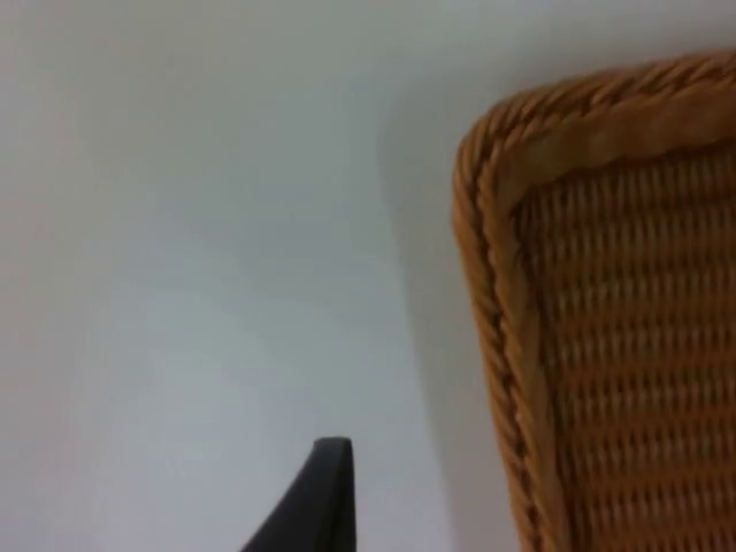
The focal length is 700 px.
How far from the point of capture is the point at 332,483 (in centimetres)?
13.2

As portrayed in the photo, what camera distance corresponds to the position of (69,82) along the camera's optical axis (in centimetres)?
31.6

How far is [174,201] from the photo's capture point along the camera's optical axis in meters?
0.318

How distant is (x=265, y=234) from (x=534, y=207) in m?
0.119

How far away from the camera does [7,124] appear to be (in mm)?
317

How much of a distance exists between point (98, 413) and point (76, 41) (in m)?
0.166

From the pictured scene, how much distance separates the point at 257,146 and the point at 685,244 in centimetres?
19.0

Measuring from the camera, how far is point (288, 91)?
1.040 ft

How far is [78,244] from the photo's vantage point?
0.318 meters

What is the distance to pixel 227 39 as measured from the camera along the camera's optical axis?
0.316 meters

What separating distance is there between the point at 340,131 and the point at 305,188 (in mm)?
30

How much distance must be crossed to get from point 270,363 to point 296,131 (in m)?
0.106

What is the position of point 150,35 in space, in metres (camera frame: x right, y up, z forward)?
(-0.099, 0.113, 0.316)

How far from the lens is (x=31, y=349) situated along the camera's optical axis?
0.320m

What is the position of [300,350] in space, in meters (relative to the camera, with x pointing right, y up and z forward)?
(-0.033, -0.028, 0.321)

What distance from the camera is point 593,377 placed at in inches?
11.93

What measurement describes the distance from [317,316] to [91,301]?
10.2 centimetres

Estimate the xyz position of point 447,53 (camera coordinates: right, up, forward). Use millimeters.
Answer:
(34, 105, 317)
